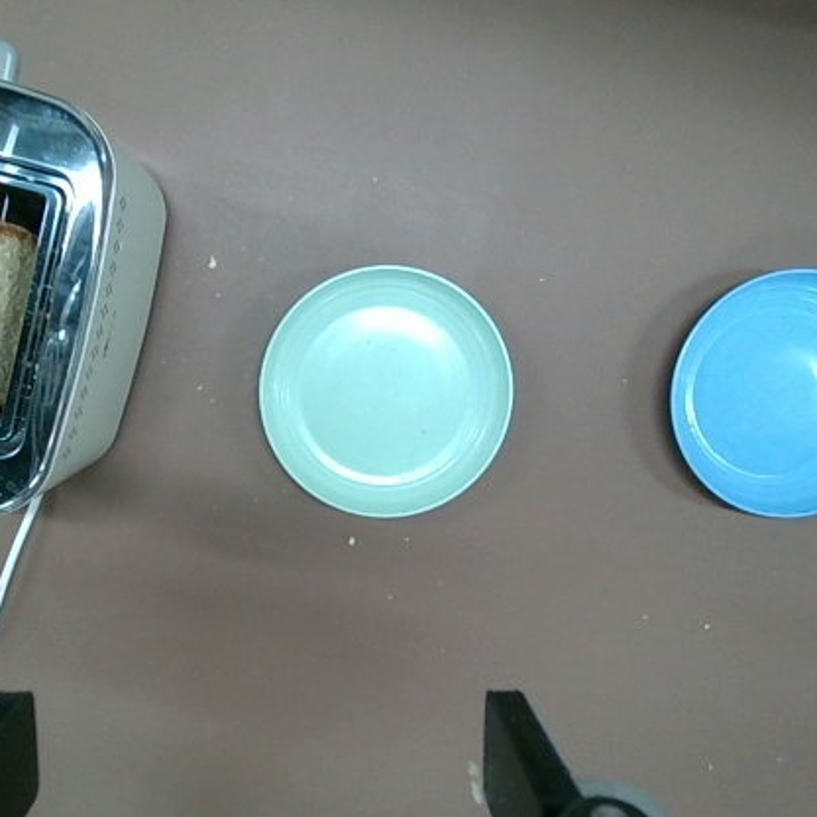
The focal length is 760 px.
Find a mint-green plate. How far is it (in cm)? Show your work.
Location: (385, 372)
Edges: (260, 390), (513, 390)
Span in pixels = 513 - 260 = 253 px
Physical span ≈ 19.9 cm
Distance = focal length × physical span / span in pixels = 760 × 19.9 / 253 = 59.8 cm
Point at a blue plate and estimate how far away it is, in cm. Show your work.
Location: (796, 385)
Edges: (795, 270), (795, 515)
Span in pixels = 515 - 270 = 245 px
Physical span ≈ 19.7 cm
Distance = focal length × physical span / span in pixels = 760 × 19.7 / 245 = 61.1 cm
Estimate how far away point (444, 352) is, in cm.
60.8
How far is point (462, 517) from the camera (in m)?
0.634
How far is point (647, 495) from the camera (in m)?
0.631
